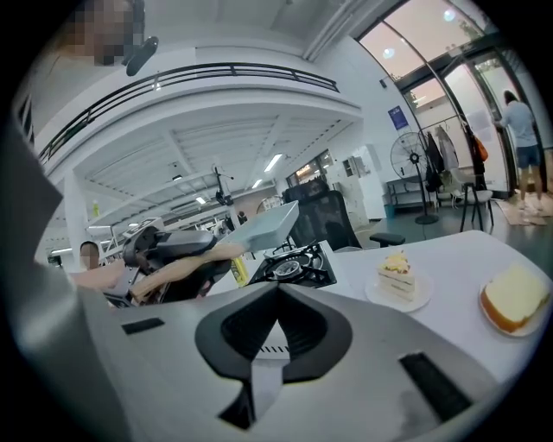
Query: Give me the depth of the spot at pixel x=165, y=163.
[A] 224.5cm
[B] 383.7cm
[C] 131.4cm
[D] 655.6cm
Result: [A]
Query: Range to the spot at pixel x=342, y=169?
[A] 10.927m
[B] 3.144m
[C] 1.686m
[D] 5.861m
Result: [B]
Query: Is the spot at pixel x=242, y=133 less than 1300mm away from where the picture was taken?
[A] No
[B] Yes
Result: [A]
